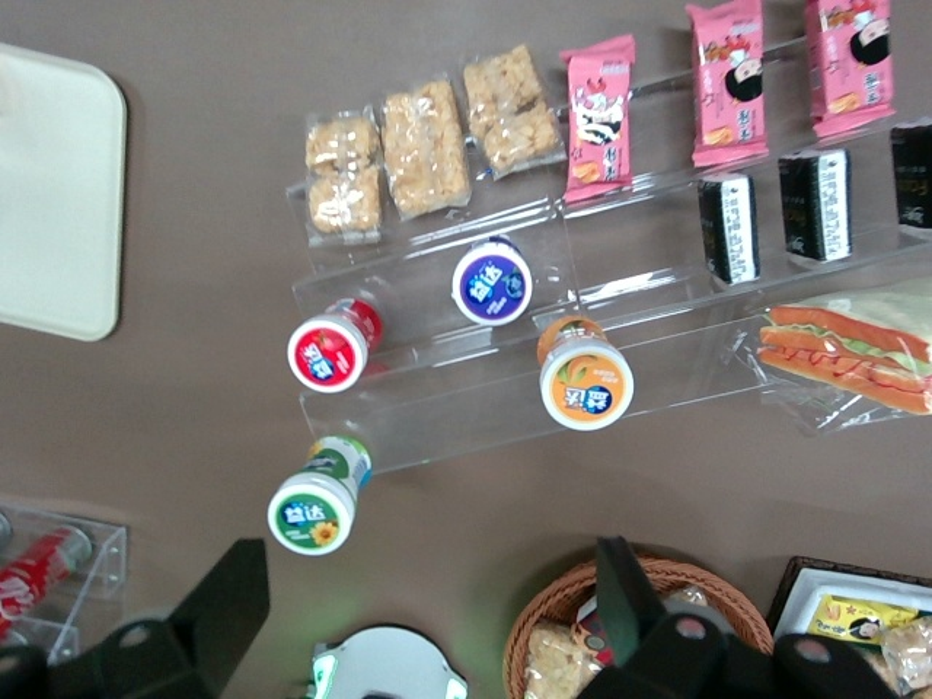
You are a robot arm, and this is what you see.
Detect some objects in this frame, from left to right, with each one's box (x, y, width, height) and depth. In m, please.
1. white plastic tray: [0, 44, 127, 297]; 0.530 m
2. clear plastic display rack: [0, 502, 127, 162]; 0.695 m
3. clear plastic display rack: [294, 39, 638, 434]; 0.585 m
4. packaged sandwich: [383, 79, 87, 141]; 0.480 m
5. packaged sandwich: [463, 45, 102, 134]; 0.466 m
6. brown wicker basket: [504, 555, 269, 144]; 0.604 m
7. pink snack package: [561, 35, 75, 167]; 0.445 m
8. pink snack package: [686, 0, 81, 167]; 0.432 m
9. black snack box: [698, 173, 62, 111]; 0.391 m
10. packaged sandwich: [759, 277, 173, 138]; 0.324 m
11. white plastic tray: [773, 568, 159, 71]; 0.602 m
12. black snack box: [779, 149, 73, 113]; 0.385 m
13. pink snack package: [805, 0, 89, 137]; 0.430 m

